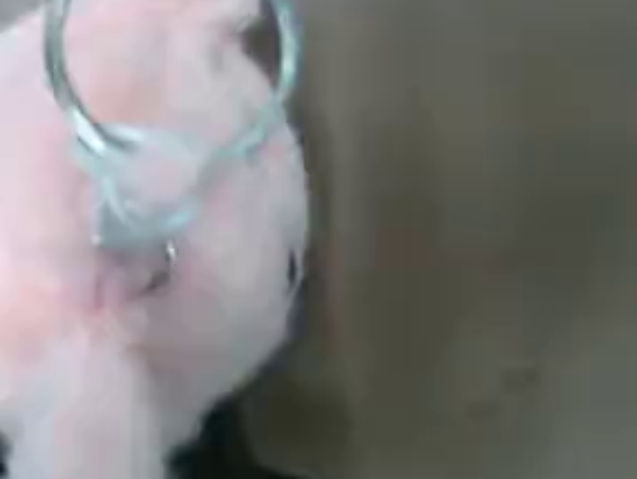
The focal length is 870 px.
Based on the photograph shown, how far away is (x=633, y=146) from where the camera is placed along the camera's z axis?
194 mm

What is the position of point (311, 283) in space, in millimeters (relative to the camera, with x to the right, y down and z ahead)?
(-2, 9, 195)

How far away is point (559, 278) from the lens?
19.8 cm

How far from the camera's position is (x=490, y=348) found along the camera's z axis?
0.659ft

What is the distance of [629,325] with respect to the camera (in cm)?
20.2

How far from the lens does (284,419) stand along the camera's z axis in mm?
201

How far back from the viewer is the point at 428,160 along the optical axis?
0.192m

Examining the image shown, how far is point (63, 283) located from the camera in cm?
12.2

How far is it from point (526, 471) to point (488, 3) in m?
0.102

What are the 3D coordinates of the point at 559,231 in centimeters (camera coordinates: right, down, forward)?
(5.0, -0.2, 19.6)

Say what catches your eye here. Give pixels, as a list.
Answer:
- metal ring (166, 48)
- pink doll (94, 256)

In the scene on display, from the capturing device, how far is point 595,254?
19.8 cm

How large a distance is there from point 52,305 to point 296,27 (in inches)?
3.49
